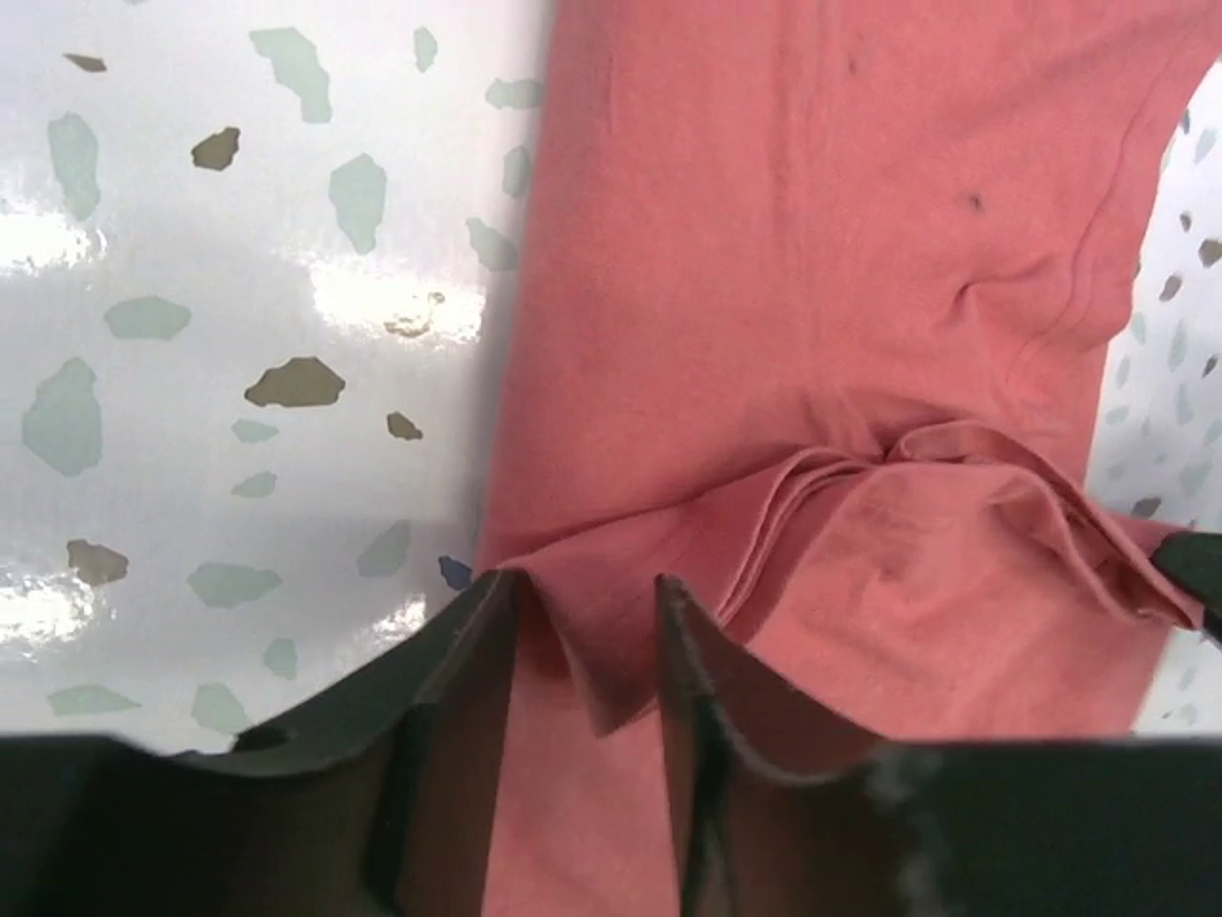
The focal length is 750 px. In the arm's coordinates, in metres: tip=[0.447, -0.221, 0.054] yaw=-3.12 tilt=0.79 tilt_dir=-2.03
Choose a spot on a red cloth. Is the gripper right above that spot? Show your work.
Red cloth: pixel (833, 234)
Going straight down, the gripper lands at: (552, 565)
Gap right in the picture ≈ 0.087 m
Gap up in the picture ≈ 0.077 m
Picture right, in the arm's axes = (cos(yaw), sin(yaw)) = (cos(-3.12), sin(-3.12)) = (-1.000, -0.022)
Picture up, in the arm's axes = (-sin(yaw), cos(yaw)) = (0.022, -1.000)
Move = gap right × picture right + gap up × picture up = 0.087 × (-1.000, -0.022) + 0.077 × (0.022, -1.000) = (-0.085, -0.079) m
Goal = tip + move = (0.447, -0.221) + (-0.085, -0.079) = (0.362, -0.300) m
Distance to move = √((-0.085)² + (-0.079)²) = 0.116 m
Lined up (within 0.02 m)? 0.116 ≥ 0.02, so no
